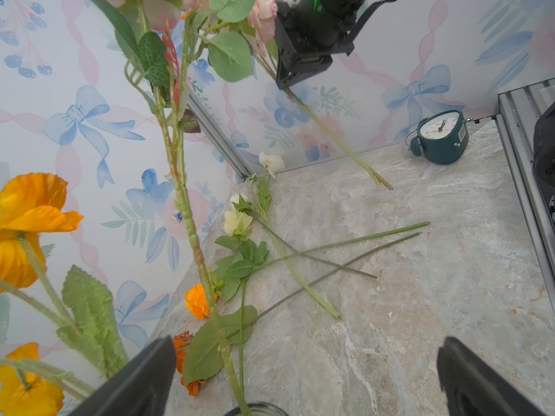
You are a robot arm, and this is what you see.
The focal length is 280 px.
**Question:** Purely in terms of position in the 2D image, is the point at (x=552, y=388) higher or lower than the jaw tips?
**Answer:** lower

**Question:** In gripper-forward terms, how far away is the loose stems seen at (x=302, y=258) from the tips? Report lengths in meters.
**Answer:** 0.363m

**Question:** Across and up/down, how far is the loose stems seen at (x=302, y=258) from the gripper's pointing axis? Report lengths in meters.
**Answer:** 0.008m to the left / 0.260m down

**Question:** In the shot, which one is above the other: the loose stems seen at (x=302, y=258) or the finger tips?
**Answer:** the loose stems seen at (x=302, y=258)

